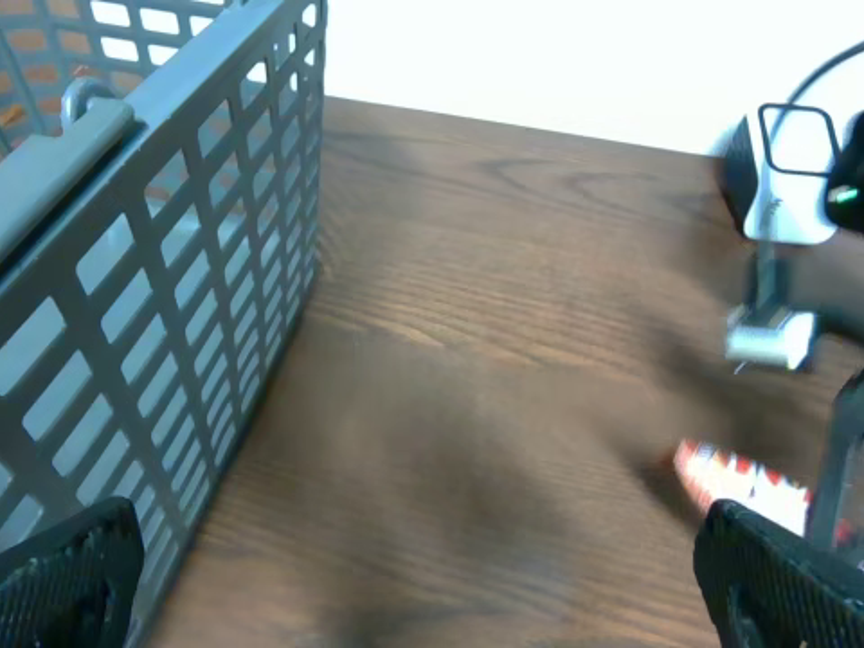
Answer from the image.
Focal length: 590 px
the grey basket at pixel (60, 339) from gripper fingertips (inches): 4.5
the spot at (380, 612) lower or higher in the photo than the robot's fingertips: lower
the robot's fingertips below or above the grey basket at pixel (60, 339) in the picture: below
